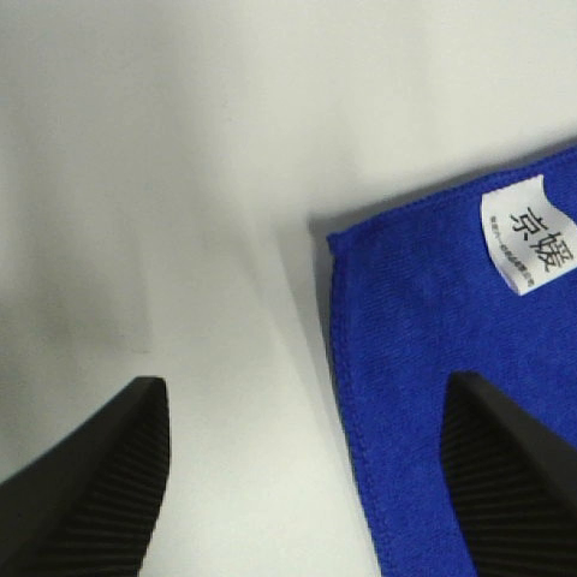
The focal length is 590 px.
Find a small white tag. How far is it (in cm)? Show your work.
Position in the image: (535, 243)
Edge pixels: (507, 187), (553, 279)
Size in pixels = √((553 − 507)² + (279 − 187)²) = 103 px
True size ≈ 3.0 cm
Distance from the camera = focal length × true size ÷ size in pixels = 590 × 3.0 ÷ 103 = 17.2 cm
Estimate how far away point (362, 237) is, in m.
0.158
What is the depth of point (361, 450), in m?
0.171
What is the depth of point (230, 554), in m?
0.162
